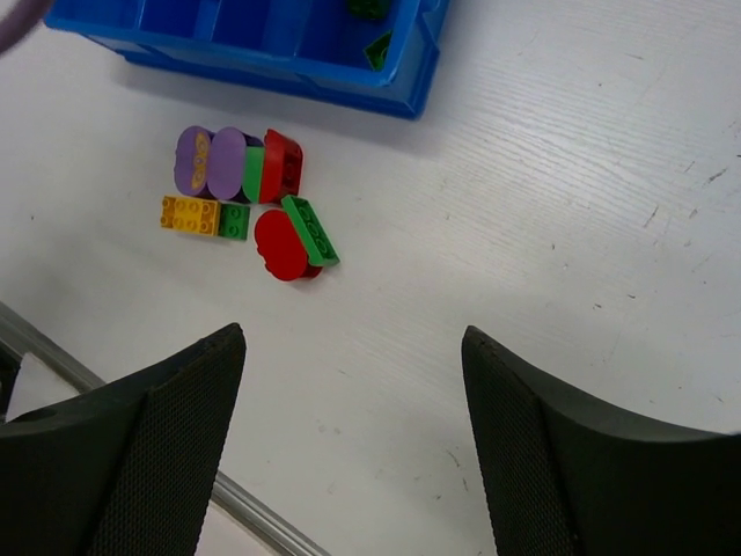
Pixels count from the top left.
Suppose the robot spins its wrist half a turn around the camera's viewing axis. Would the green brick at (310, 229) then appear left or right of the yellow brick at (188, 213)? left
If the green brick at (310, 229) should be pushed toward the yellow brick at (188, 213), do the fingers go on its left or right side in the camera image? right
